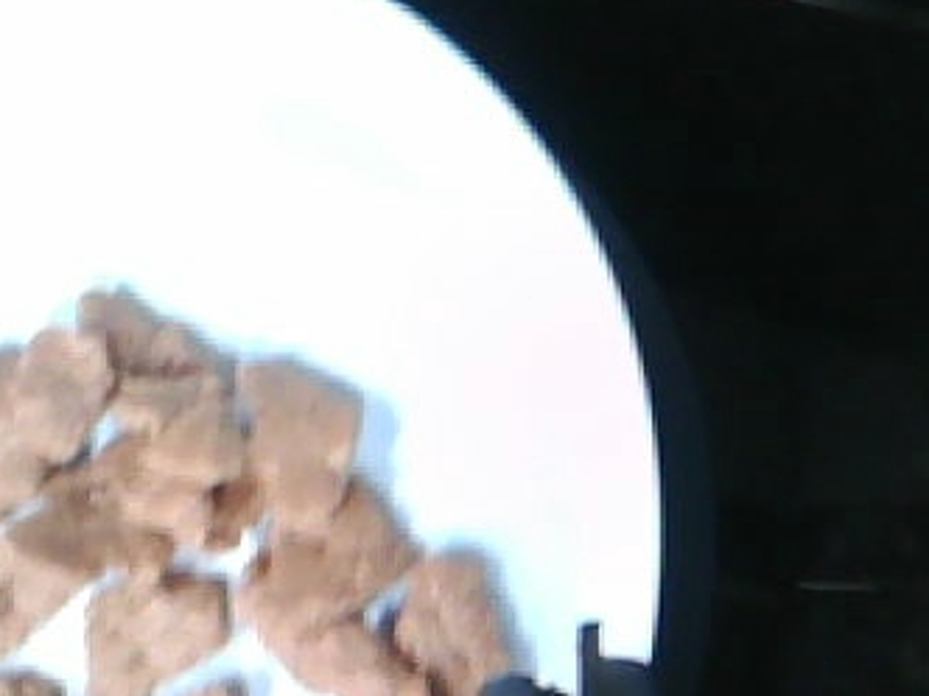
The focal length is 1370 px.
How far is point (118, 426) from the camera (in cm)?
21.2
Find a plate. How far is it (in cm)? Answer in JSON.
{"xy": [219, 152], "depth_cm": 21.5}
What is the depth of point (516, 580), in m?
0.194
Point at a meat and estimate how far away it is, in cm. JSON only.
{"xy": [107, 602], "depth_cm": 21.0}
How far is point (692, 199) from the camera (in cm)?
19.8
